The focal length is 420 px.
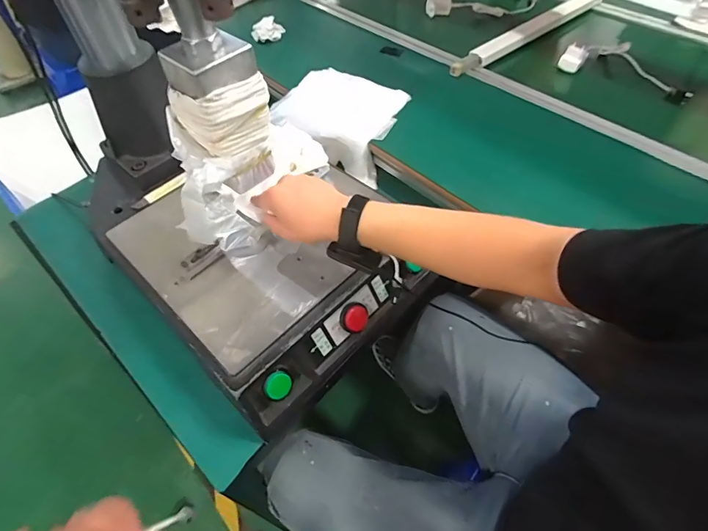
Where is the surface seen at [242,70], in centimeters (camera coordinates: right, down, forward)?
(-12.0, -20.9, 44.1)

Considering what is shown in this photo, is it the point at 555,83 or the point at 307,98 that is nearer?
the point at 307,98

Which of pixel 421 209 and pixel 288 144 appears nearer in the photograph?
pixel 421 209

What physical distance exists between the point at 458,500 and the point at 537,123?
2.113ft

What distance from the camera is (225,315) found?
1.795 ft

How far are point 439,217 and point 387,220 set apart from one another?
2.44 inches

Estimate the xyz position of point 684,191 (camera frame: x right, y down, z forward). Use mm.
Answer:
(514, -116, 674)

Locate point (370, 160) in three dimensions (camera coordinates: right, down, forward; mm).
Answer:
(30, -200, 799)

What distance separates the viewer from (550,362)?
2.186 feet

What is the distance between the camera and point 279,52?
1.027 metres

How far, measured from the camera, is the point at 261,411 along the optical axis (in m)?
0.532

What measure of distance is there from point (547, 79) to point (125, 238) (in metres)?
0.935

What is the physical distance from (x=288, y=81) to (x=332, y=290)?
68.3 centimetres

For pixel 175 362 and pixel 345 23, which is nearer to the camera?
pixel 175 362

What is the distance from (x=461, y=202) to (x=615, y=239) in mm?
304

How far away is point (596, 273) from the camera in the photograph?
380mm

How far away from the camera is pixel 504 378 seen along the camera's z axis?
666 millimetres

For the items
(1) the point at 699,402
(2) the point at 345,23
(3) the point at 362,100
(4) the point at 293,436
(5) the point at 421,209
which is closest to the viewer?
(1) the point at 699,402

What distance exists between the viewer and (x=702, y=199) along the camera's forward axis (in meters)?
0.660

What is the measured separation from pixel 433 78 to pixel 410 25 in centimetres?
28.9

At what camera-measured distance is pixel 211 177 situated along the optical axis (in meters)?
0.463

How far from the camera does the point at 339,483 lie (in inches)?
22.85

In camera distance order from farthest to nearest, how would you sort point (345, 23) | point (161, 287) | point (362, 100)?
point (345, 23) → point (362, 100) → point (161, 287)
